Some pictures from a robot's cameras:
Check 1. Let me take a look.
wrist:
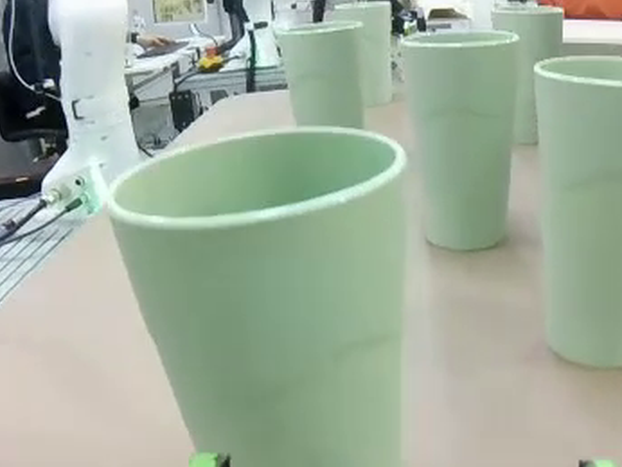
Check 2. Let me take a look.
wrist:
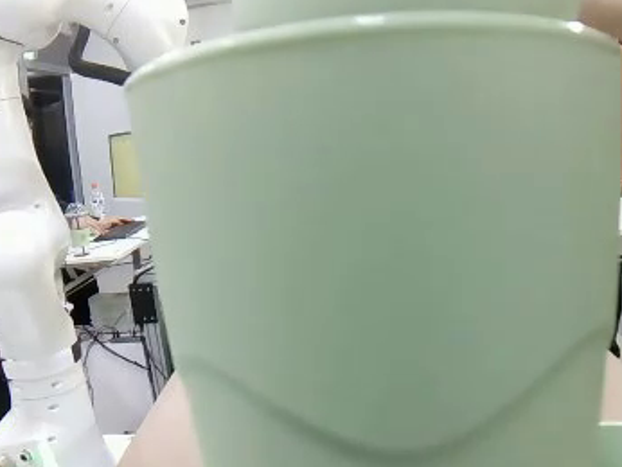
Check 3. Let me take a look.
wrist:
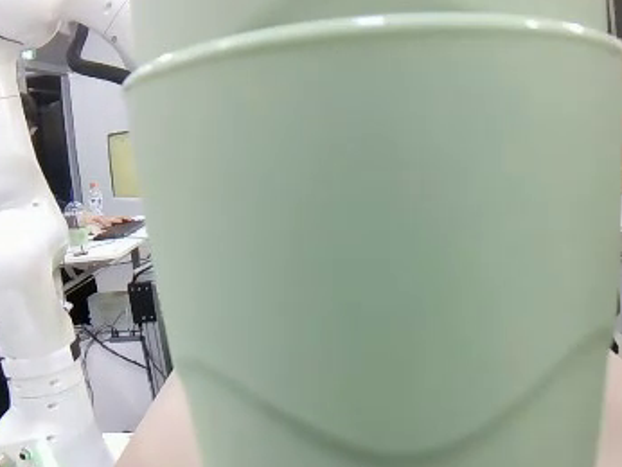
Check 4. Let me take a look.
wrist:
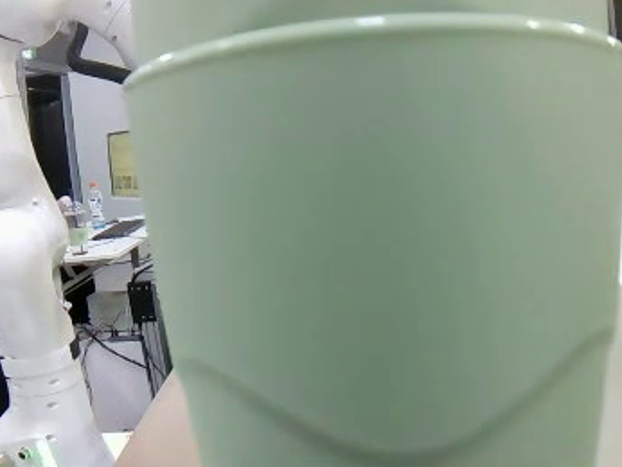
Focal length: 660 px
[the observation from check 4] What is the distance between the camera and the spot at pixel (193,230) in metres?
0.076 m

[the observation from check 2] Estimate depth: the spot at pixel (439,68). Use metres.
0.064 m

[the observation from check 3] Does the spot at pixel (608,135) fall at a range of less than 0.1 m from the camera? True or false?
true

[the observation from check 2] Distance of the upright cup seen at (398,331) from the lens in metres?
0.071 m

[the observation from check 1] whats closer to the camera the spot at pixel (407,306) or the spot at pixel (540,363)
the spot at pixel (540,363)

